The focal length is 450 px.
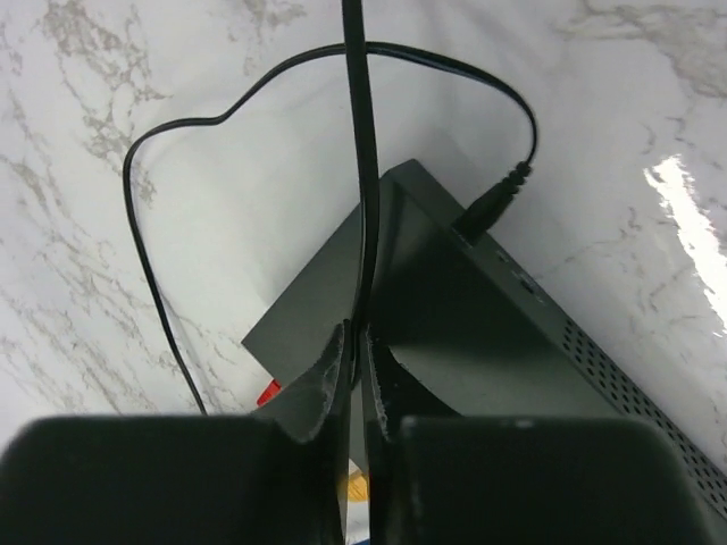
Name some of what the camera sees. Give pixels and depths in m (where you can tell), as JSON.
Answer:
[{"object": "switch", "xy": [477, 329], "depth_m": 0.133}, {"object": "thin black cord", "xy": [367, 170]}]

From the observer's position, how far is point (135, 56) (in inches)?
7.20

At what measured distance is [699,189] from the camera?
11.7 cm

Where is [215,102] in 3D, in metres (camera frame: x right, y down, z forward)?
(-0.058, -0.067, 0.174)

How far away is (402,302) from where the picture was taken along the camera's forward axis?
0.463 feet

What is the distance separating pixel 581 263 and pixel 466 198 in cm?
4.1

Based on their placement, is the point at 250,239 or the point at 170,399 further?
the point at 170,399

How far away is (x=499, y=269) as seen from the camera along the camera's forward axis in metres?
0.13

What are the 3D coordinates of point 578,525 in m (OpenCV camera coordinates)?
(0.014, 0.017, 0.029)

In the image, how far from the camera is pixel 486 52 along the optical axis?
5.00 inches

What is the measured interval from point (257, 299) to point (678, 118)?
0.17m

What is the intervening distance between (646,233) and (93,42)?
22.6 cm

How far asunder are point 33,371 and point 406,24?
375mm

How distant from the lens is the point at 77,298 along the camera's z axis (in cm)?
27.4

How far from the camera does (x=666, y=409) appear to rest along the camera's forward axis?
0.14m

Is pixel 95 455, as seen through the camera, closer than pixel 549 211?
Yes

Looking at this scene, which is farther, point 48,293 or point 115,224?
point 48,293

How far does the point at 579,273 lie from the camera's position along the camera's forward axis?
0.455ft
